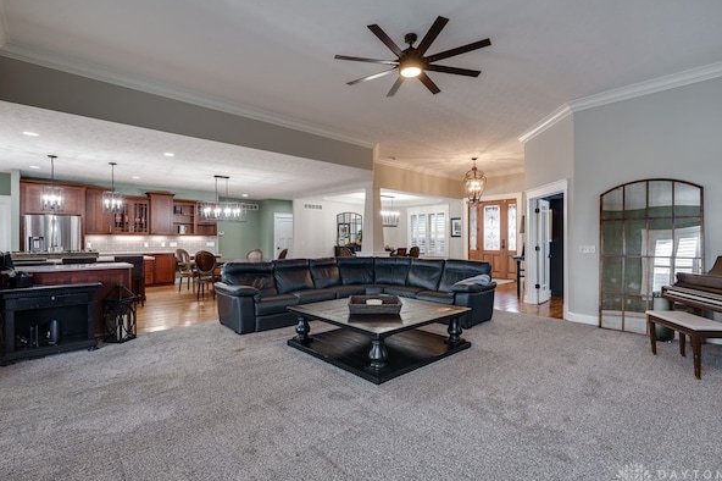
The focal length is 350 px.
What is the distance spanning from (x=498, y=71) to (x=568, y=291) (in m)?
3.39

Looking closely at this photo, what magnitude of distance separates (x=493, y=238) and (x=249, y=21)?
905cm

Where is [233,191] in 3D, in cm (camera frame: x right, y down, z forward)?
(-365, -142, 1000)

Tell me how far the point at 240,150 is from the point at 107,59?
1.95 metres

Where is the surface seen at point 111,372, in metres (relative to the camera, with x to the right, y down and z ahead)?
(-2.31, 1.23, 3.26)

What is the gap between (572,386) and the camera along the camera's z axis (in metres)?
2.93

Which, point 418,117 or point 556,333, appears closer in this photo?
point 556,333

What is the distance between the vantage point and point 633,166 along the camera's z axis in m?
4.65

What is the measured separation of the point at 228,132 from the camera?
4990 millimetres

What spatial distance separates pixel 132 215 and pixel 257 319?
666 cm

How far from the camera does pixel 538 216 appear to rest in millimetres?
6583

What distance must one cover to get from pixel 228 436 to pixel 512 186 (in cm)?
949

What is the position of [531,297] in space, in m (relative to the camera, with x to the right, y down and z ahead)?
(3.20, 1.06, 6.58)

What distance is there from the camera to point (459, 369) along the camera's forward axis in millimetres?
3291

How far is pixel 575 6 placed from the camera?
9.48ft

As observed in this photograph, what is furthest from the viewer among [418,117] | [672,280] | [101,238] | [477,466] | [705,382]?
[101,238]

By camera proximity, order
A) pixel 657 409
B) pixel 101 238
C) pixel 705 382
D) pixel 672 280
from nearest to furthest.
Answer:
pixel 657 409, pixel 705 382, pixel 672 280, pixel 101 238

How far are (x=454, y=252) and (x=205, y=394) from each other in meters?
9.59

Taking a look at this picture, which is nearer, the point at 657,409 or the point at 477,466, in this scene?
the point at 477,466

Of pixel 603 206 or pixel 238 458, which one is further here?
pixel 603 206

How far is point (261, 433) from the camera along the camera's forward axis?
2231 mm

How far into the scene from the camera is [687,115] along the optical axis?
4250 mm

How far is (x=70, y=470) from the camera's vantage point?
6.20ft
